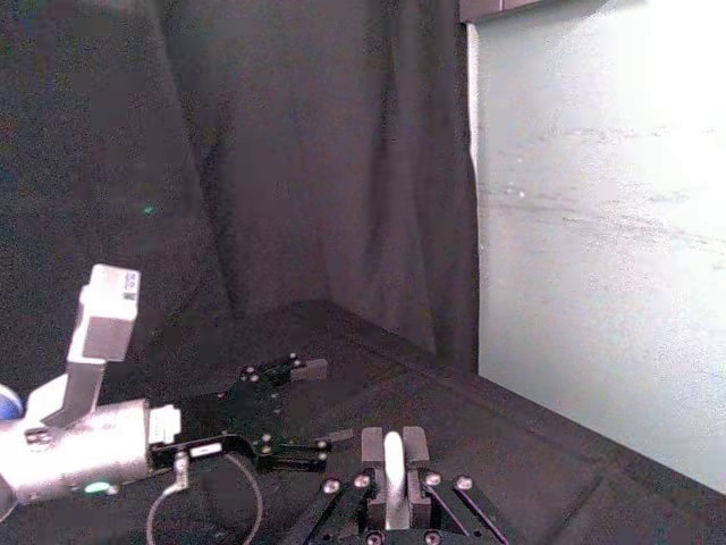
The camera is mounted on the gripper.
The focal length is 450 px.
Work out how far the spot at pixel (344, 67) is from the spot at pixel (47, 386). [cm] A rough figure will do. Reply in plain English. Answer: The vector from the spot at pixel (344, 67) to the spot at pixel (47, 386) has a length of 64 cm.
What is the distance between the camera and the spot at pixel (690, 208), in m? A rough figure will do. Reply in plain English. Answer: The spot at pixel (690, 208) sits 0.60 m from the camera.
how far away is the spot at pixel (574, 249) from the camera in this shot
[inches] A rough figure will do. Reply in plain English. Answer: The estimated depth of the spot at pixel (574, 249) from the camera is 29 in.
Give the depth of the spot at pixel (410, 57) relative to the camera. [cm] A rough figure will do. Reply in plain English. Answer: The camera sees the spot at pixel (410, 57) at a depth of 77 cm.
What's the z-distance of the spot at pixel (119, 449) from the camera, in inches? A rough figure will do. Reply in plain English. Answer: Measured from the camera, the spot at pixel (119, 449) is 12 in away.
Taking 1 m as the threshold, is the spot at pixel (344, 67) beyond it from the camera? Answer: No.
